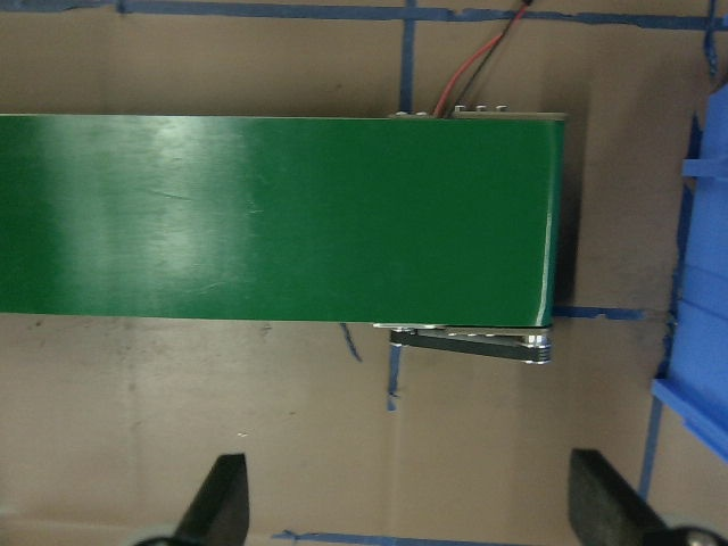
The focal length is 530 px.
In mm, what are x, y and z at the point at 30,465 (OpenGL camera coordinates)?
(-330, -189, -516)

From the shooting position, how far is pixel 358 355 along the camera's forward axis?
0.480 meters

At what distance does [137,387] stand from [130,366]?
0.068 feet

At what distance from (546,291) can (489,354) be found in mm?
64

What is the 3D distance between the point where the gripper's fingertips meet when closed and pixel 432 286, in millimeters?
238

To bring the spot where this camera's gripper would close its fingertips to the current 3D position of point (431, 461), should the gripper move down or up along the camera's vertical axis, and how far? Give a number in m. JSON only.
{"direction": "down", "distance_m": 0.119}

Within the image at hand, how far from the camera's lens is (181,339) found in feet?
1.588

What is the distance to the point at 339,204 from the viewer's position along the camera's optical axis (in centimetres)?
38.3

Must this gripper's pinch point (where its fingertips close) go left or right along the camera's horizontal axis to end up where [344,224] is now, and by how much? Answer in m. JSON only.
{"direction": "left", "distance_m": 0.028}

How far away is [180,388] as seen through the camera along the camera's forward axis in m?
0.494

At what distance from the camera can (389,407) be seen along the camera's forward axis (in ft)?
1.603

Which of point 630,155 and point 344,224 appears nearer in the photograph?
point 344,224

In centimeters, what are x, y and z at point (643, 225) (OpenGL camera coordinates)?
(23.4, 4.0, -44.6)

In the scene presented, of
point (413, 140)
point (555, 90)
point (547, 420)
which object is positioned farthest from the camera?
point (547, 420)

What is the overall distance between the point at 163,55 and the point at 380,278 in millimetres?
259

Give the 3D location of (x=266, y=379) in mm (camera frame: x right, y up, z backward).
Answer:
(-92, -98, -488)

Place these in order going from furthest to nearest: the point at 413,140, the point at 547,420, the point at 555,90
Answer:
the point at 547,420
the point at 555,90
the point at 413,140

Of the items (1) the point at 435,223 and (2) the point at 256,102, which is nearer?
(1) the point at 435,223

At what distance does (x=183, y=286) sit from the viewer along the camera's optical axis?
1.306ft

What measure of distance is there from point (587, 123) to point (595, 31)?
71mm

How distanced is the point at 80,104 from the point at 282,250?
8.91 inches

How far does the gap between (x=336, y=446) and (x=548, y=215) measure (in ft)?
0.937

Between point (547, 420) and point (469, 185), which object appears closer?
point (469, 185)

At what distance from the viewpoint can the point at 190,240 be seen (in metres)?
0.392

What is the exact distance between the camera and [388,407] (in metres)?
0.489

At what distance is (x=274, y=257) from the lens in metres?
0.392

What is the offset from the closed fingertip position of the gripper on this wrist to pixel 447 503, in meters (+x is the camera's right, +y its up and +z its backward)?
(0.066, -0.162, -0.345)
